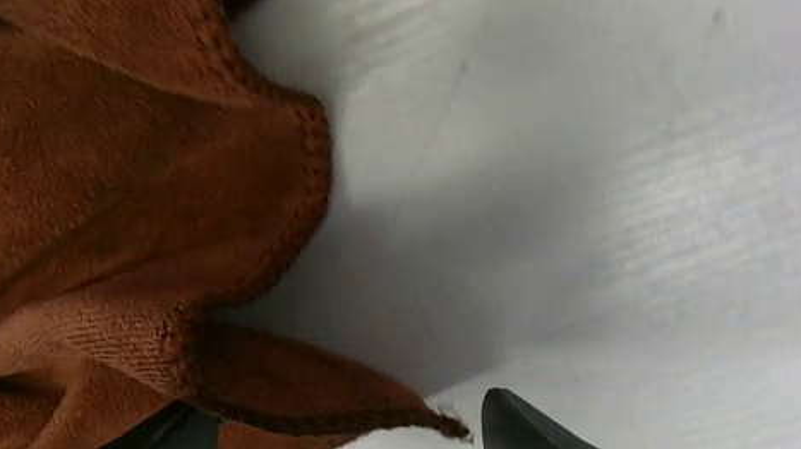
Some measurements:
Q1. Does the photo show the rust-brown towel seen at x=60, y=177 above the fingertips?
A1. yes

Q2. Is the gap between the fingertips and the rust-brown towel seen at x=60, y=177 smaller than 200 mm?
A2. yes

